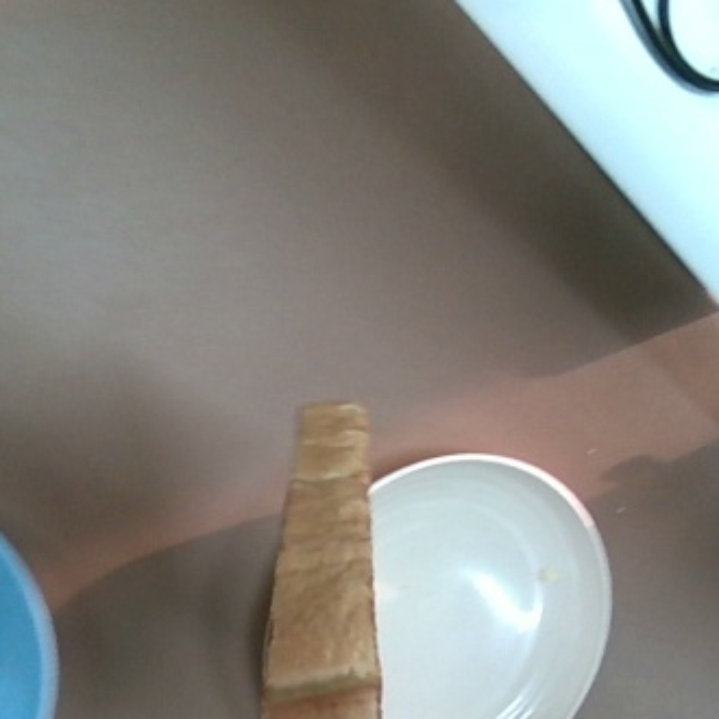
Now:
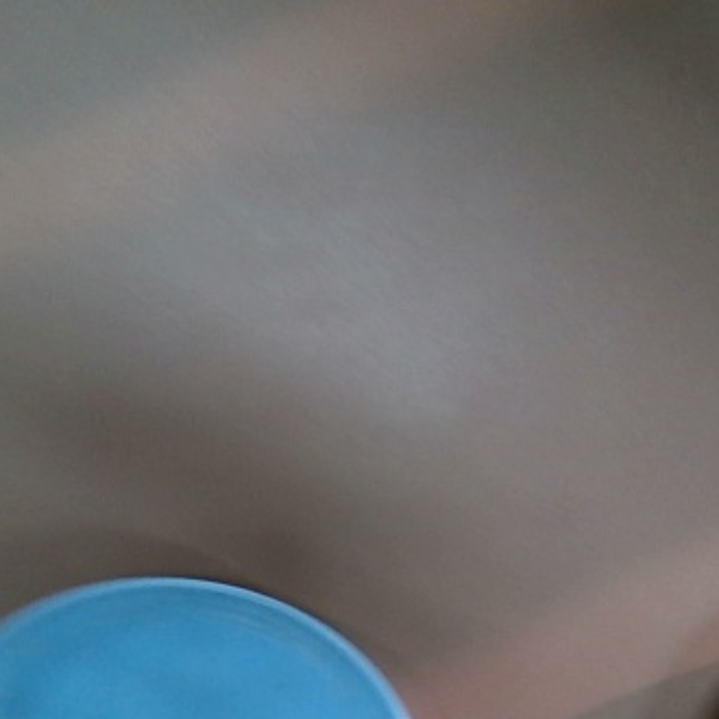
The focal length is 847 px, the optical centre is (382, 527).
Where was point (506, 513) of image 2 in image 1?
[142, 408]
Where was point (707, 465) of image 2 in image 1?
[327, 383]
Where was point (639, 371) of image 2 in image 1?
[269, 291]
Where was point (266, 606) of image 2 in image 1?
out of view
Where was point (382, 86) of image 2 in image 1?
out of view
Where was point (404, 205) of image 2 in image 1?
[47, 102]
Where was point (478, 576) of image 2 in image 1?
[113, 465]
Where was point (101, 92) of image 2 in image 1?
out of view
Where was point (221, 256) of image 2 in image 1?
out of view
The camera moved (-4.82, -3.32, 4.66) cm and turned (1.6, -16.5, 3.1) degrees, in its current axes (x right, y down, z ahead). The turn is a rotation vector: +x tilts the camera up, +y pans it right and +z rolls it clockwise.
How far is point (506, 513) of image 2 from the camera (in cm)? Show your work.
Match in image 1: (142, 408)
Lens distortion: small
Without the rotation = (142, 408) rotated by (-1.6, 16.5, -3.1) degrees = (387, 442)
Shift in x = 387 - 506 = -119 px
Pixels from centre = 387 - 382 = 5 px
Depth = (focal length · move right - pixels from centre · move ahead) / shift = (847 · (-4.82) - 5 · 4.66) / (-119) = (-4082.54 - 23.3) / (-119) = -4105.84 / (-119) = 34.5 cm
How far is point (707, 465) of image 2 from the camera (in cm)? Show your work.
Match in image 1: (327, 383)
Lens distortion: small
Without the rotation = (327, 383) rotated by (-1.6, 16.5, -3.1) degrees = (566, 401)
Shift in x = 566 - 707 = -141 px
Pixels from centre = 566 - 382 = 184 px
Depth = (focal length · move right - pixels from centre · move ahead) / shift = (847 · (-4.82) - 184 · 4.66) / (-141) = (-4082.54 - 857.44) / (-141) = -4939.98 / (-141) = 35.0 cm
